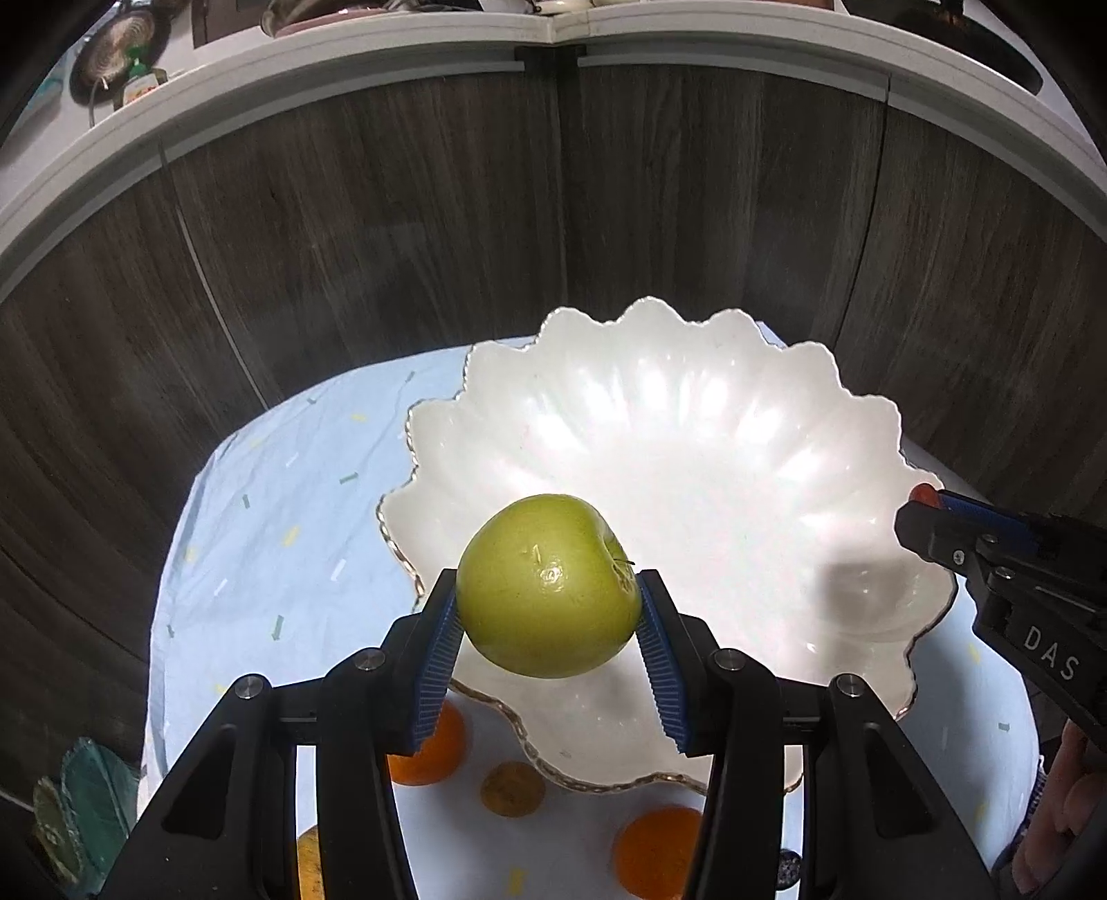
Query: In a camera coordinate system whose z axis points into the scene, would the green apple sit at a lower z than the orange near (440, 754)? Answer in JSON.
Result: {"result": "yes"}
Query: Printing this photo line by line beginning at the top, would the green apple start printing earlier than the orange near (440, 754)? Answer in JSON.
Result: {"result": "yes"}
Query: With the gripper at the image centre, which of its sides is less likely to bump the white scalloped bowl near (728, 457), right or left? Answer in JSON.
Result: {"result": "left"}
Query: Starting at the camera, which would the arm touch after the longer straight move, the orange near (440, 754) or the green apple? Answer in JSON.
Result: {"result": "the orange"}
